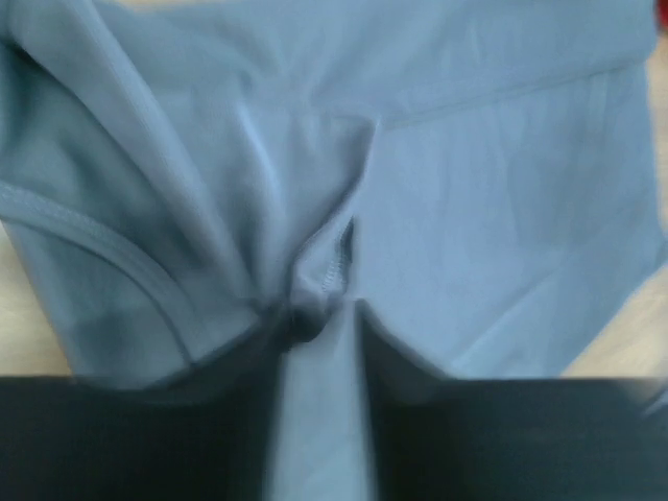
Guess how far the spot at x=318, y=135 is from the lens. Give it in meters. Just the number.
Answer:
0.223
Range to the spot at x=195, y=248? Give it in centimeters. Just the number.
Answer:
18.3
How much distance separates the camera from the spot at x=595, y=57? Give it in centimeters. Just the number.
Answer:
37.3
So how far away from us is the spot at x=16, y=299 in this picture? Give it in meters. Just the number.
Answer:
0.158
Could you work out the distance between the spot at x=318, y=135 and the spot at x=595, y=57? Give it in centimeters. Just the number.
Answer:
31.3
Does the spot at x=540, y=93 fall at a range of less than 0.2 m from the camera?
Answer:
No
